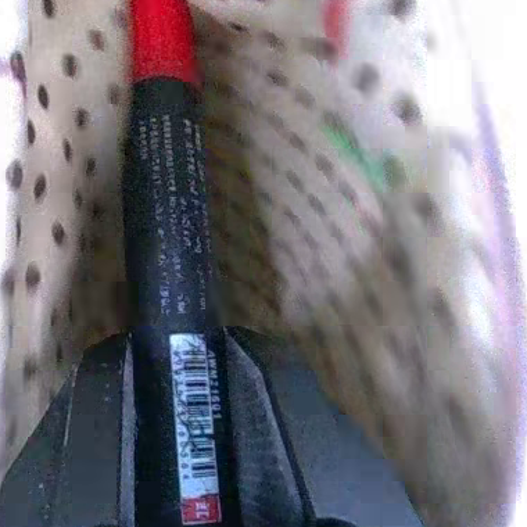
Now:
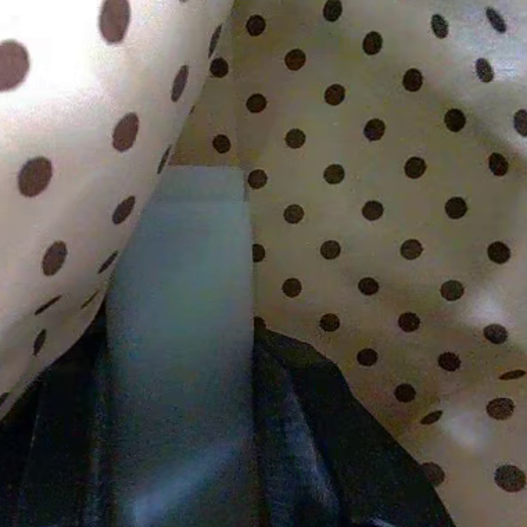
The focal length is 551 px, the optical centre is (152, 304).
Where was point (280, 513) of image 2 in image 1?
on the gripper
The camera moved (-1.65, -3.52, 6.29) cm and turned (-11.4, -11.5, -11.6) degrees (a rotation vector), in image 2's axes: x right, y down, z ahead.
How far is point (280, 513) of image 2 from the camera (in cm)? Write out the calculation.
In image 1: it moves with the camera, so can't triangulate
Depth ≈ 7.5 cm
